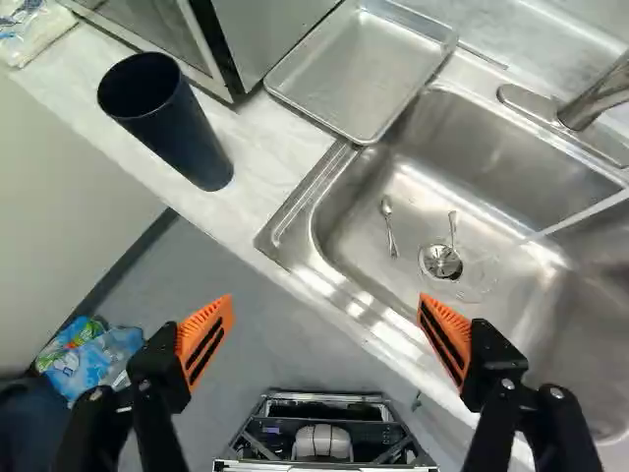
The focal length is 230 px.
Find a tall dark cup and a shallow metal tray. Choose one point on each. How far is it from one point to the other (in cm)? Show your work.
Tall dark cup: pixel (176, 129), depth: about 25.2 cm
Shallow metal tray: pixel (358, 71), depth: about 44.2 cm
Difference across the image: about 30.5 cm
Depth difference = 44.2 - 25.2 = 19.0 cm
Distance = sqrt(difference across the image^2 + depth difference^2) = sqrt(30.5^2 + 19.0^2) = 35.9 cm
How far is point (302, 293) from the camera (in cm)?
35.2
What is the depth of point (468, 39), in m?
0.450
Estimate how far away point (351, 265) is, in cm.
56.7
